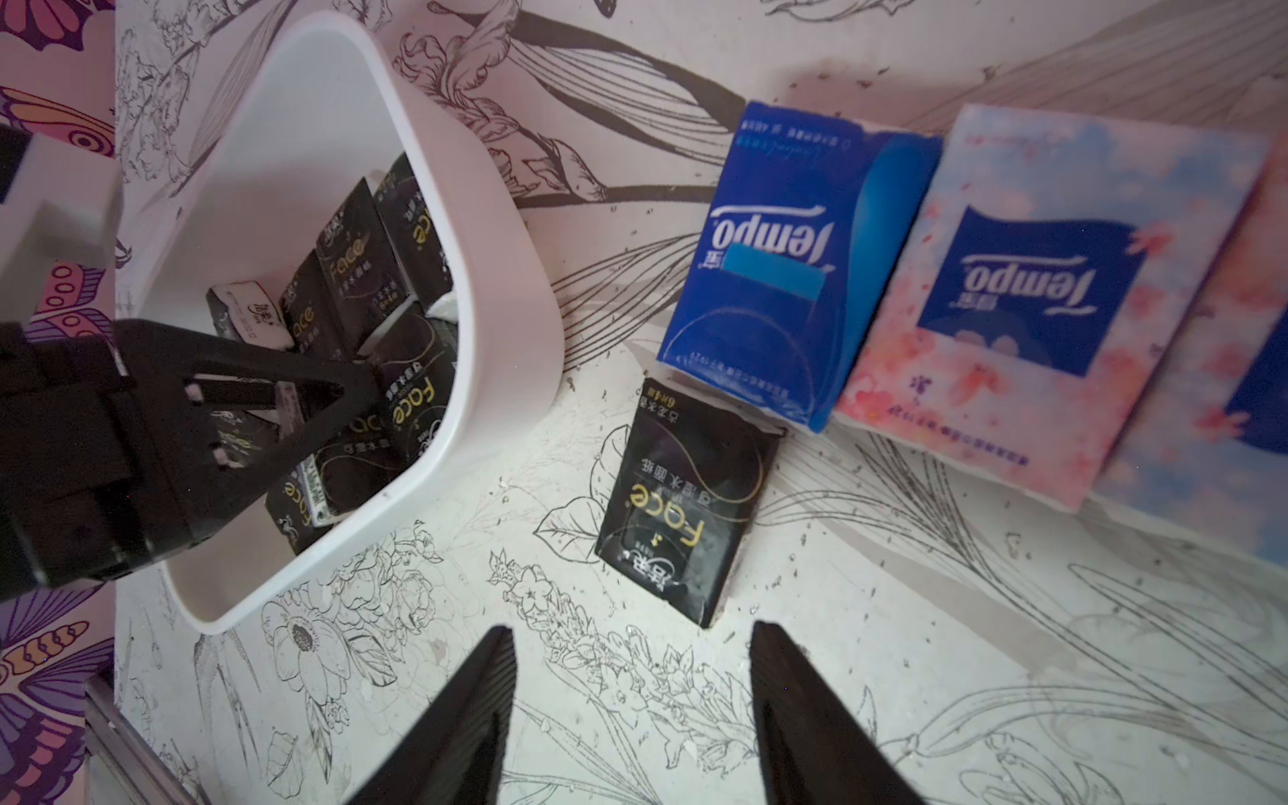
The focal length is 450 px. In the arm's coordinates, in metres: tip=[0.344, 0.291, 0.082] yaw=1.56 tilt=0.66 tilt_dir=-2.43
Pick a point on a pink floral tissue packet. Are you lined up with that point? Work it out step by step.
Pink floral tissue packet: at (1070, 227)
Where the gripper would land if it went straight down: (710, 573)
Error right in the picture ≈ 0.082 m
Error up in the picture ≈ 0.085 m
Picture right, in the arm's axes = (cos(yaw), sin(yaw)) = (cos(1.56), sin(1.56)) = (0.011, 1.000)
Picture up, in the arm's axes = (-sin(yaw), cos(yaw)) = (-1.000, 0.011)
Move = error right * picture right + error up * picture up = 0.082 * (0.011, 1.000) + 0.085 * (-1.000, 0.011) = (-0.084, 0.083) m
Target = tip + move = (0.344, 0.291) + (-0.084, 0.083) = (0.260, 0.374) m
Distance to move = sqrt((-0.084)^2 + 0.083^2) = 0.118 m
Lined up (within 0.02 m)? 0.118 >= 0.02, so no
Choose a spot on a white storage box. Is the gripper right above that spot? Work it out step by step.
White storage box: at (328, 119)
Where the gripper would land if it went straight down: (710, 573)
Error right in the picture ≈ -0.167 m
Error up in the picture ≈ 0.164 m
Picture right, in the arm's axes = (cos(yaw), sin(yaw)) = (cos(1.56), sin(1.56)) = (0.011, 1.000)
Picture up, in the arm's axes = (-sin(yaw), cos(yaw)) = (-1.000, 0.011)
Move = error right * picture right + error up * picture up = -0.167 * (0.011, 1.000) + 0.164 * (-1.000, 0.011) = (-0.166, -0.165) m
Target = tip + move = (0.344, 0.291) + (-0.166, -0.165) = (0.178, 0.126) m
Distance to move = sqrt((-0.166)^2 + (-0.165)^2) = 0.234 m
Lined up (within 0.02 m)? 0.234 >= 0.02, so no
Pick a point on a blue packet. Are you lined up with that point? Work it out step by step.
Blue packet: at (820, 191)
Where the gripper would land if it went straight down: (710, 573)
Error right in the picture ≈ 0.033 m
Error up in the picture ≈ 0.100 m
Picture right, in the arm's axes = (cos(yaw), sin(yaw)) = (cos(1.56), sin(1.56)) = (0.011, 1.000)
Picture up, in the arm's axes = (-sin(yaw), cos(yaw)) = (-1.000, 0.011)
Move = error right * picture right + error up * picture up = 0.033 * (0.011, 1.000) + 0.100 * (-1.000, 0.011) = (-0.100, 0.034) m
Target = tip + move = (0.344, 0.291) + (-0.100, 0.034) = (0.244, 0.325) m
Distance to move = sqrt((-0.100)^2 + 0.034^2) = 0.106 m
Lined up (within 0.02 m)? 0.106 >= 0.02, so no
